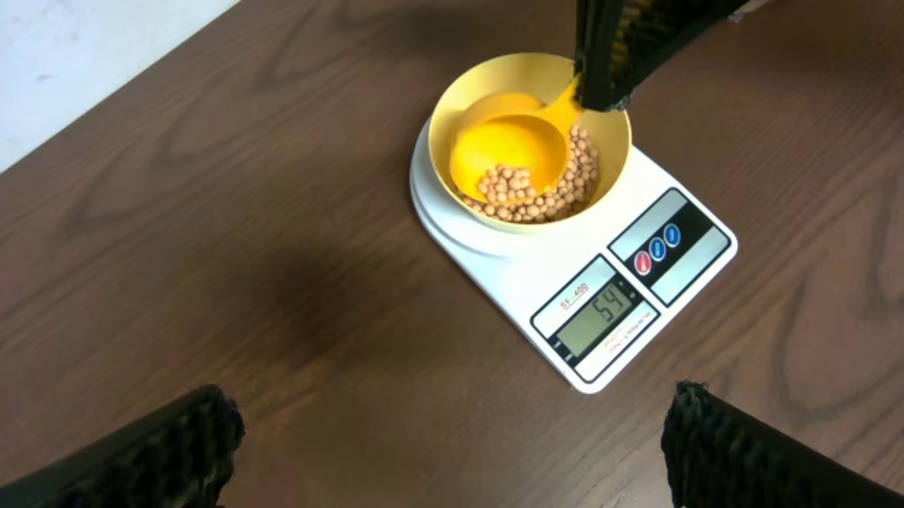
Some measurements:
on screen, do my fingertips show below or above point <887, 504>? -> Above.
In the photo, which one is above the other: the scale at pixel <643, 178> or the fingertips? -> The scale at pixel <643, 178>.
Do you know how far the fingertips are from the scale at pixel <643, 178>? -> 28 centimetres.
